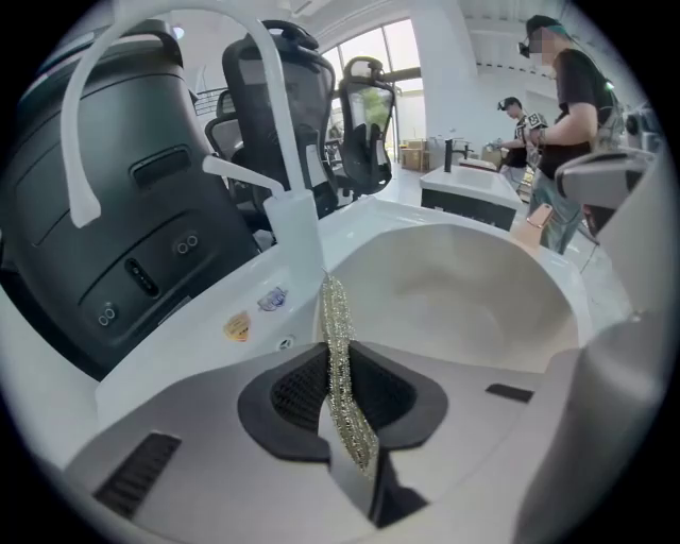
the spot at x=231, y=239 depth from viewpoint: 35 centimetres
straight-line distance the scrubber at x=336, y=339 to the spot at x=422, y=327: 20 centimetres
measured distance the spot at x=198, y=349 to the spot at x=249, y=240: 34 centimetres
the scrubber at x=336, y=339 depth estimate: 10 centimetres
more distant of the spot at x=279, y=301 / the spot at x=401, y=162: The spot at x=401, y=162
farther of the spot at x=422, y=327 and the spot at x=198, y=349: The spot at x=422, y=327
